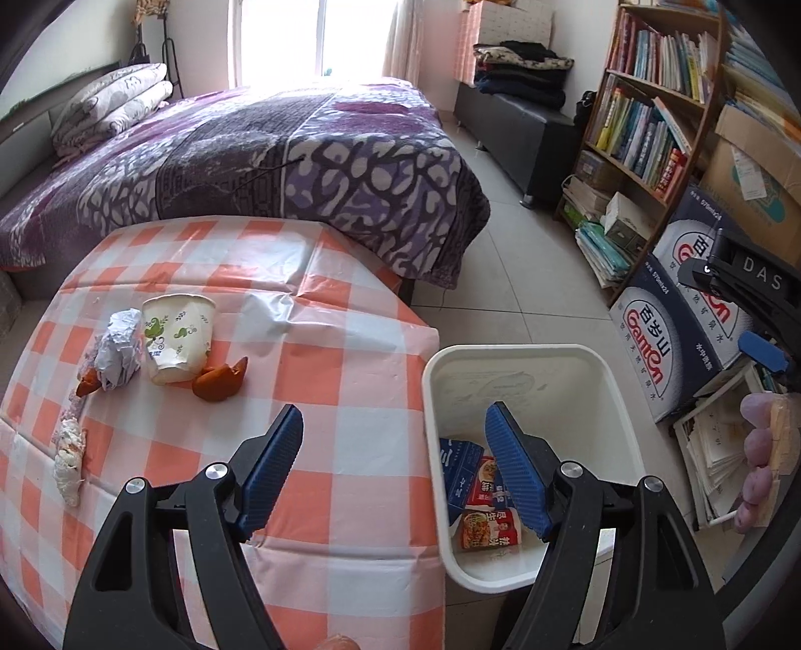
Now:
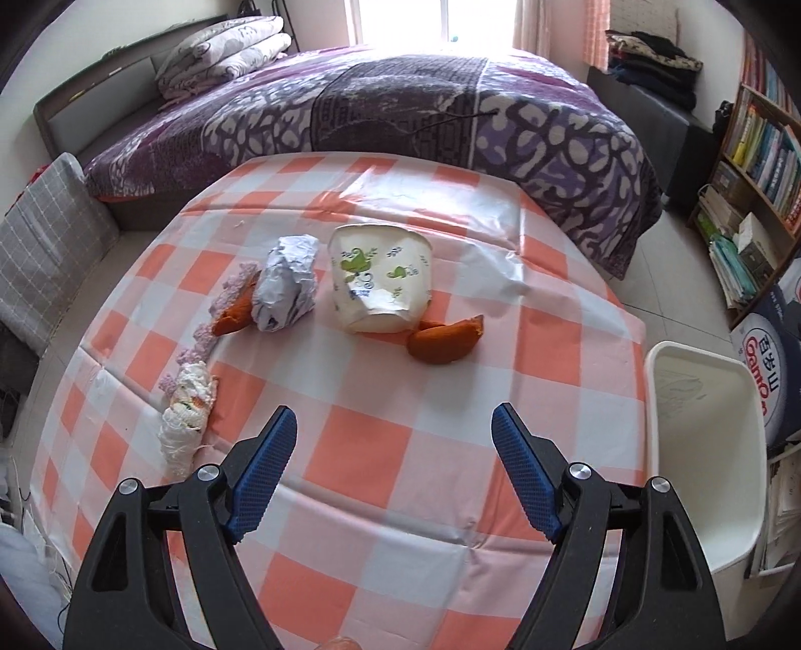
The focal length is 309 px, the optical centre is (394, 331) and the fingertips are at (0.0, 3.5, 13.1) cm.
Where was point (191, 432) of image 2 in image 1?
[71, 470]
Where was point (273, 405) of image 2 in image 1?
[119, 445]
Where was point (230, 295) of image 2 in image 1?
[88, 364]
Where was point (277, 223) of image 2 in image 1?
[120, 298]
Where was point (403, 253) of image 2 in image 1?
[187, 316]
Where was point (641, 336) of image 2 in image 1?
[425, 346]
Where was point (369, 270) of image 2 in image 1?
[162, 334]
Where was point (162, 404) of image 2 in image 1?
[56, 455]
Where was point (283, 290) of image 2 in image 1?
[110, 357]
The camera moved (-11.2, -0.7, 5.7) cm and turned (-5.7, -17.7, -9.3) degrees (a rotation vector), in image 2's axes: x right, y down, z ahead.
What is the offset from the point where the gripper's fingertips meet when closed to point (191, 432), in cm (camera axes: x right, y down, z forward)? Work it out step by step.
Same point in image 1: (71, 470)
Lens distortion: too large to triangulate
Depth ≈ 17.1 cm
Right of the camera ≈ -14.0 cm
Down from the camera ≈ 7.0 cm
Offset = (right, down, depth) - fingertips = (-14.0, 7.0, 17.1) - (0.0, 3.5, 13.1) = (-14.0, 3.5, 4.0) cm
Would closing now pinch that exact spot? no
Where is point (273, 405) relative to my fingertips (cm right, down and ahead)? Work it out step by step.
Same point in image 1: (119, 445)
Lens distortion: too large to triangulate
Depth ≈ 20.5 cm
Right of the camera ≈ -8.7 cm
Down from the camera ≈ 5.3 cm
Offset = (right, down, depth) - fingertips = (-8.7, 5.3, 20.5) - (0.0, 3.5, 13.1) = (-8.7, 1.8, 7.4) cm
Would closing now pinch that exact spot? no
